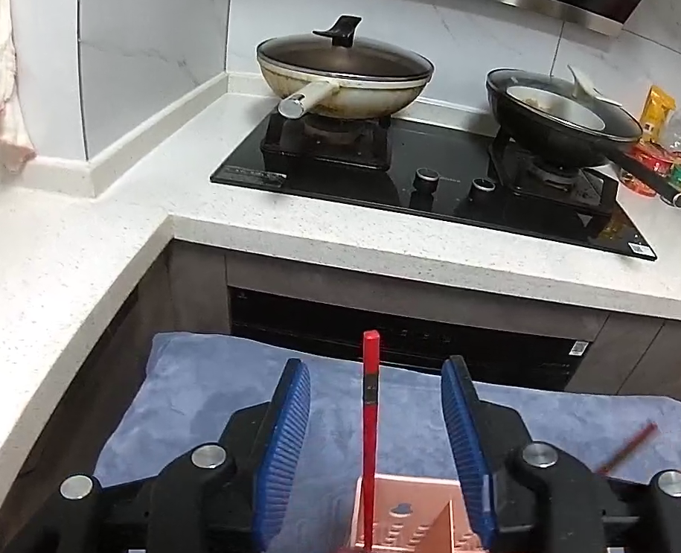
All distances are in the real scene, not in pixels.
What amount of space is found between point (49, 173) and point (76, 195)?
0.059 meters

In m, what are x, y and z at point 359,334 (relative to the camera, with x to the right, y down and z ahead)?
(0.029, 0.089, 0.702)

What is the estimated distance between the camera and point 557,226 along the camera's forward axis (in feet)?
2.256

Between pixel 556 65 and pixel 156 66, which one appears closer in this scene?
pixel 156 66

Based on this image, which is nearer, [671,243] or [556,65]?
[671,243]

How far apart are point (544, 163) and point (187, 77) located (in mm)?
732

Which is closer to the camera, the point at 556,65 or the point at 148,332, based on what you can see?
the point at 148,332

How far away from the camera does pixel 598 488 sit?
0.064m

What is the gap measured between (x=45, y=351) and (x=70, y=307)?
0.067 metres

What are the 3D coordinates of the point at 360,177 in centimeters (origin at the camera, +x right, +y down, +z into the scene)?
(3.2, -16.2, 73.6)

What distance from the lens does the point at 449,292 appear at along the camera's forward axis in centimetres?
62.6

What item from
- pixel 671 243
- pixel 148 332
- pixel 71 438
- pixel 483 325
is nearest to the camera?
pixel 71 438

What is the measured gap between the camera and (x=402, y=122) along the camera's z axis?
99.0 cm

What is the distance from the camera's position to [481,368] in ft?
2.353

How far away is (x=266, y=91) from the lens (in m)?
1.045

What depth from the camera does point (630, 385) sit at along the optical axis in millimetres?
713

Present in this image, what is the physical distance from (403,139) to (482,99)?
0.875ft

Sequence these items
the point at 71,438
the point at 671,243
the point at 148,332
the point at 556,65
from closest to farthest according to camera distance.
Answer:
1. the point at 71,438
2. the point at 148,332
3. the point at 671,243
4. the point at 556,65

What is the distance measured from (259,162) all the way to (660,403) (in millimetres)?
699

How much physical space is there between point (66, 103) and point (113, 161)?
0.414 feet

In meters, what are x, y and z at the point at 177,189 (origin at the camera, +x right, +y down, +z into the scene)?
(-0.246, -0.127, 0.647)

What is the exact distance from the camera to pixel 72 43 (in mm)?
471

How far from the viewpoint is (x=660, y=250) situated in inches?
27.11
